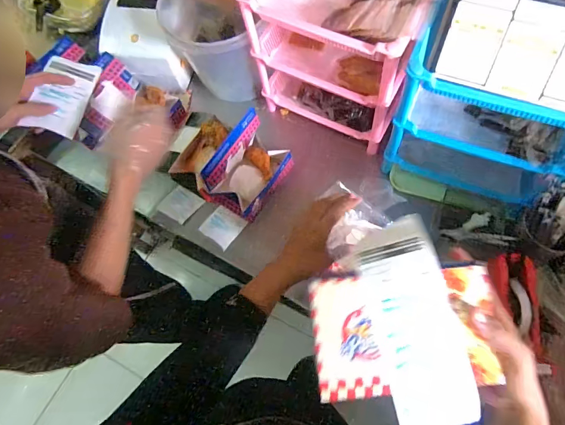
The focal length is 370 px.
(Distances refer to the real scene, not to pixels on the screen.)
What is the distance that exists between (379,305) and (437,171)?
0.484 meters

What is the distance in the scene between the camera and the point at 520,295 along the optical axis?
0.610 meters

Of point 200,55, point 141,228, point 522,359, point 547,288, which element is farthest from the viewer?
point 141,228

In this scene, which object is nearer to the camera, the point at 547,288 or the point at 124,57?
the point at 547,288

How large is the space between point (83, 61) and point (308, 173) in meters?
0.607

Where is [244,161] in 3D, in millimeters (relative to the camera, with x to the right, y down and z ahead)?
(-87, -120, 850)

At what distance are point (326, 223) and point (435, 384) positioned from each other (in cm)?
24.3

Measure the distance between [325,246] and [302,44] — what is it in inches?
18.69

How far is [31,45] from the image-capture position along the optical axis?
2.853ft

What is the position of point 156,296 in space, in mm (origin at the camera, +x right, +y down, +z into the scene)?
(-265, 174, 825)

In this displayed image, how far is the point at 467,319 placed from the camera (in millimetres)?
362

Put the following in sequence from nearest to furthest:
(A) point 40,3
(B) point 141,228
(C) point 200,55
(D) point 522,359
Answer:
1. (D) point 522,359
2. (C) point 200,55
3. (A) point 40,3
4. (B) point 141,228

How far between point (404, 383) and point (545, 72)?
0.463 meters

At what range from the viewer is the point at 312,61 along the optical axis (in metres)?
0.747

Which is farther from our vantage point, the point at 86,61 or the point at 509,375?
the point at 86,61

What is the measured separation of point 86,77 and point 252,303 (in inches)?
18.90

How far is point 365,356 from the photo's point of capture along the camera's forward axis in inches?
14.72

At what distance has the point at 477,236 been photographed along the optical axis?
69.8 centimetres

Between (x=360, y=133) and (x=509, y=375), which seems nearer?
(x=509, y=375)

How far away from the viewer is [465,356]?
0.363 metres

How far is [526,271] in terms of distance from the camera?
633 mm

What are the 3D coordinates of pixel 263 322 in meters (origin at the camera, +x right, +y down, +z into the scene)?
(-0.025, 0.145, 0.520)

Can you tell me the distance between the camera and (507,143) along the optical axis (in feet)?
2.115
